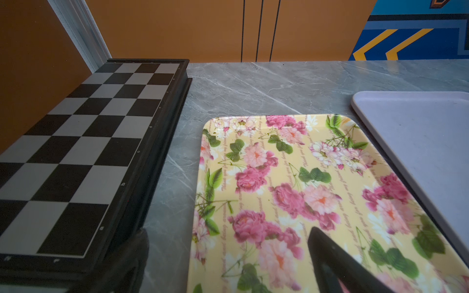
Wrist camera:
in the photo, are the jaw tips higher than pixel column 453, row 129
nope

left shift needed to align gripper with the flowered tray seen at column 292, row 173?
nope

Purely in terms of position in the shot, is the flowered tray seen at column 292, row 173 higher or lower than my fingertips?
higher

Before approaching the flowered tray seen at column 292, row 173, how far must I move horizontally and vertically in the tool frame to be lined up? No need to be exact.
right: 7 cm; down: 3 cm

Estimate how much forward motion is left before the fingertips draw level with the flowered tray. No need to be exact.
about 9 cm

